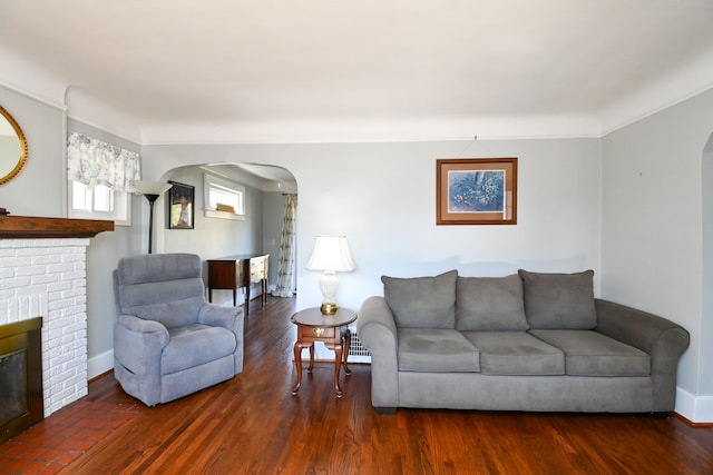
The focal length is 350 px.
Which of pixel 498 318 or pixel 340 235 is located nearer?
pixel 498 318

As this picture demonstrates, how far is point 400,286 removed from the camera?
3006 mm

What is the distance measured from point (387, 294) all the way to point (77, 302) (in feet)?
7.91

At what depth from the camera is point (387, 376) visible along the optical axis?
8.00 ft

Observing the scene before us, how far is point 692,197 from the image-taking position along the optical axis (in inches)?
91.2

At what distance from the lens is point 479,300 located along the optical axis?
9.59 ft

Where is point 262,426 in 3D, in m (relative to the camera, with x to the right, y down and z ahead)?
(-0.62, 1.24, 2.28)

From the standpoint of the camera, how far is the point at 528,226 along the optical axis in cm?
331

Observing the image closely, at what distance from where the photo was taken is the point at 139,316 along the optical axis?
2877mm

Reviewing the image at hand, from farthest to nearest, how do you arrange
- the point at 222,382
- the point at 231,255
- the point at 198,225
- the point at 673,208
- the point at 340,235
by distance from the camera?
the point at 231,255
the point at 198,225
the point at 340,235
the point at 222,382
the point at 673,208

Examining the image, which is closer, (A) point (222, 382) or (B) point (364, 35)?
(B) point (364, 35)

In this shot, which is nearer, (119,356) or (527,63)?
(527,63)

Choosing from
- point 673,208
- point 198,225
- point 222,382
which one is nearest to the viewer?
point 673,208

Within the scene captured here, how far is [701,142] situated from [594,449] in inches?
80.9

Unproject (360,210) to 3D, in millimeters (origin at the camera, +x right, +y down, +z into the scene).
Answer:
(39, -265, 3438)

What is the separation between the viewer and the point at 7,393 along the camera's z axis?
2113 mm

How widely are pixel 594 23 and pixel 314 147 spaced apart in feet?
7.74

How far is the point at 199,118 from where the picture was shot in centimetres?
331

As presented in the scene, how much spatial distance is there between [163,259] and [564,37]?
337 cm

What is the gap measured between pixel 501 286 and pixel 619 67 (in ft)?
5.79

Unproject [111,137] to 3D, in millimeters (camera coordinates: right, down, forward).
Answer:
(-2249, -922, 3193)

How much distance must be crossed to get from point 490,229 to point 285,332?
2.75 m

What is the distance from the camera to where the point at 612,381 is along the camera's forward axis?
2.36m
